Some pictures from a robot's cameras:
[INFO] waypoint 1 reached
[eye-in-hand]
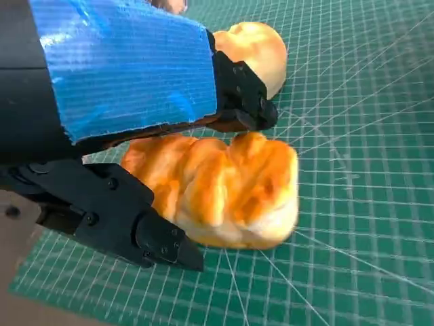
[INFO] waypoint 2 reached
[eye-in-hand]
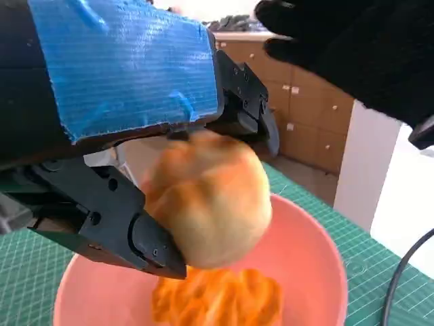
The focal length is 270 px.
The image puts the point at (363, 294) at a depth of 10.4 in.
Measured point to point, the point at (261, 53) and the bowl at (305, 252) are 72.6 in apart.
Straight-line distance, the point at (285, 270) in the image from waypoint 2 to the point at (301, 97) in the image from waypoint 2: 65.4 in.
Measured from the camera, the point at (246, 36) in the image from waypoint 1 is 7.9 in away.
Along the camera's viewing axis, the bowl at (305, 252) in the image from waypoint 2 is 9.1 in out.
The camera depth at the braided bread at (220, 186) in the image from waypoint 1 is 5.1 in.
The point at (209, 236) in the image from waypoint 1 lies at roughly 5.4 in from the camera.
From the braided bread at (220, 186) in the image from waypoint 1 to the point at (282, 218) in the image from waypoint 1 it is 1.3 in.
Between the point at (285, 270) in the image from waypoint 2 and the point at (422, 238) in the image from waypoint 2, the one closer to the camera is the point at (285, 270) in the image from waypoint 2.
